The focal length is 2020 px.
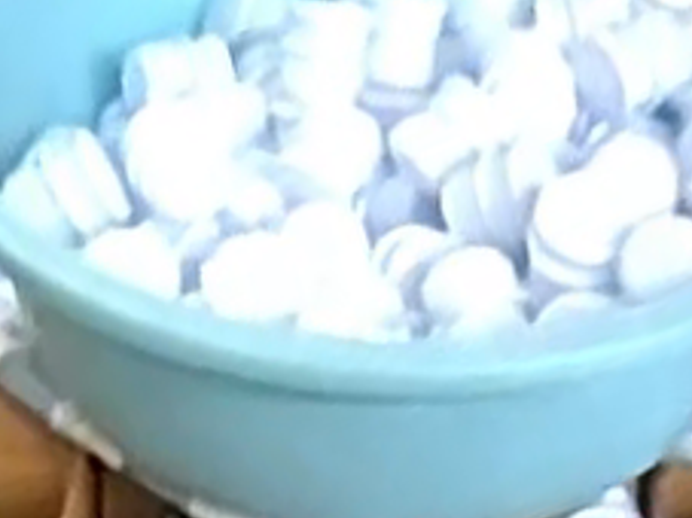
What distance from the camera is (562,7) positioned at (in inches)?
32.65

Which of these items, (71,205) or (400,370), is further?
(71,205)

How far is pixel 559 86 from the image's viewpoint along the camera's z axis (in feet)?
2.678

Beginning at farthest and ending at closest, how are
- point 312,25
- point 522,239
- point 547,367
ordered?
point 312,25 > point 522,239 > point 547,367

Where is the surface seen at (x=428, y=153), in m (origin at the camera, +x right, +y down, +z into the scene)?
(0.032, -0.041, 0.784)

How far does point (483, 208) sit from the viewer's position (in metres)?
0.750

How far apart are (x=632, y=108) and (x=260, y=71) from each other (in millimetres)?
155

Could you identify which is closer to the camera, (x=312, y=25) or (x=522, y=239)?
(x=522, y=239)

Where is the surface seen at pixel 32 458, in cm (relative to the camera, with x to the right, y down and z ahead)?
(-12.9, 8.2, 83.9)

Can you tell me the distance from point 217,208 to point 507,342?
165 millimetres

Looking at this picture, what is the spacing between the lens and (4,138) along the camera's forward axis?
2.717 feet

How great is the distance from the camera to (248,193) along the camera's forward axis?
800 mm

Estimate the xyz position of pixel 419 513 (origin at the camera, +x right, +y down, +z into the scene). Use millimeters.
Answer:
(28, 96, 765)

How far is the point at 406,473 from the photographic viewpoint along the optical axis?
0.766 m

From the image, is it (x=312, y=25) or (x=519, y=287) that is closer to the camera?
(x=519, y=287)

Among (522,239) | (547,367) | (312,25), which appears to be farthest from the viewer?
(312,25)

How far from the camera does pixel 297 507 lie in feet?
2.483

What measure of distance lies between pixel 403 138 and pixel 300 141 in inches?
1.85

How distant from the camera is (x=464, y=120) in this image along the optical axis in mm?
784

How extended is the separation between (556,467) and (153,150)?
204 millimetres

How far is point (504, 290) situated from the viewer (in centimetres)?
73.1

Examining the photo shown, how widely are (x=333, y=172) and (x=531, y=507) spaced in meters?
0.152

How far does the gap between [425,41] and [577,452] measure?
0.609 ft
